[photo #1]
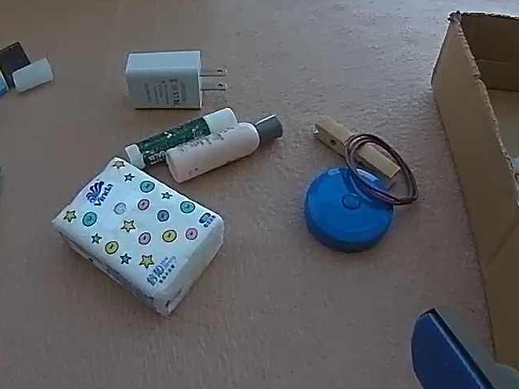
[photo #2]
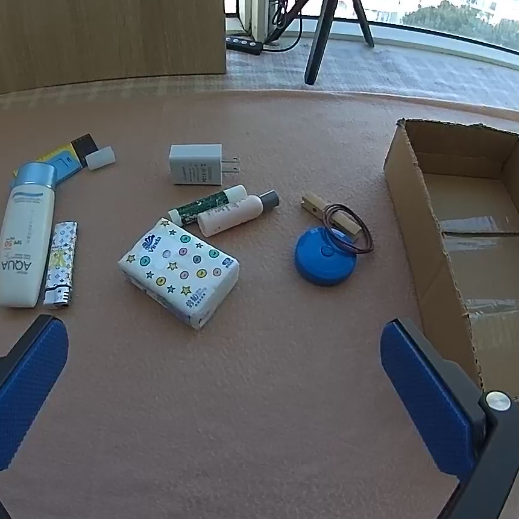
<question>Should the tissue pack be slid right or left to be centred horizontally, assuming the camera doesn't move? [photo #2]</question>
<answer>right</answer>
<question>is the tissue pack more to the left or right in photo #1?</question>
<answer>left</answer>
